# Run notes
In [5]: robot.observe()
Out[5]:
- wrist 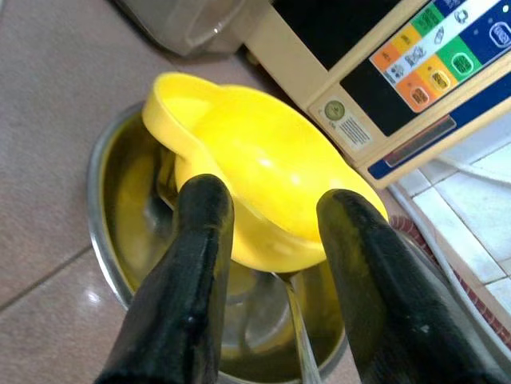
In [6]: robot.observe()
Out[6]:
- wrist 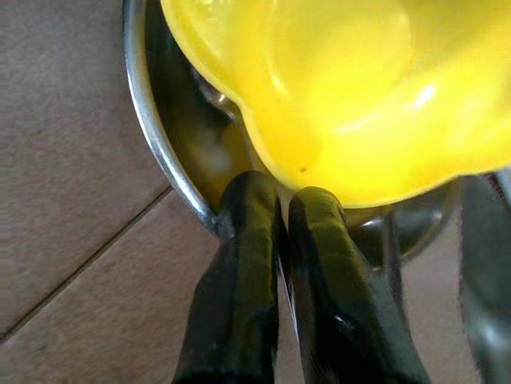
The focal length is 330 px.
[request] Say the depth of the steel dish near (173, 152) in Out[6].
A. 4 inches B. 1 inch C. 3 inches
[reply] A. 4 inches
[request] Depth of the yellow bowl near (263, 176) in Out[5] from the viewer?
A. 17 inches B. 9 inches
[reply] B. 9 inches
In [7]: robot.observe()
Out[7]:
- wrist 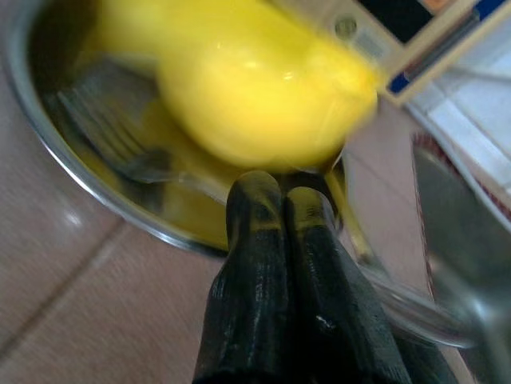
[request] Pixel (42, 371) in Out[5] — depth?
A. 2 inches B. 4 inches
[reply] B. 4 inches
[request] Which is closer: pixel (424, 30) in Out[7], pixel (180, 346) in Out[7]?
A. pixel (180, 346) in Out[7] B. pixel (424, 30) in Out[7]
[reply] A. pixel (180, 346) in Out[7]
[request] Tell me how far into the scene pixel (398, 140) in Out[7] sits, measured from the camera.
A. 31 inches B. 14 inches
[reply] B. 14 inches
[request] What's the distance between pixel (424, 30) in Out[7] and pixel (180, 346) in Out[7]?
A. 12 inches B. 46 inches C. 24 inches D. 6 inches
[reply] A. 12 inches
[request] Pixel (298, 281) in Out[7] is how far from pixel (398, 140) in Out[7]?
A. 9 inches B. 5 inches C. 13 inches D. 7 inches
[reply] C. 13 inches
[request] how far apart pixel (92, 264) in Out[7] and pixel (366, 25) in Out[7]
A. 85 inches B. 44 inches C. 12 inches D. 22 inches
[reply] C. 12 inches
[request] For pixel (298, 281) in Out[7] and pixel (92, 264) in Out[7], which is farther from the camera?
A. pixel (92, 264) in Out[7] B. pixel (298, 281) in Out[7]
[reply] A. pixel (92, 264) in Out[7]
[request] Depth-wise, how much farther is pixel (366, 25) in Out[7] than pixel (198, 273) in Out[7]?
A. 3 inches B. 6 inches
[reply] B. 6 inches
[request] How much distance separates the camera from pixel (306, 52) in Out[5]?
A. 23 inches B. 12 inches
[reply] B. 12 inches
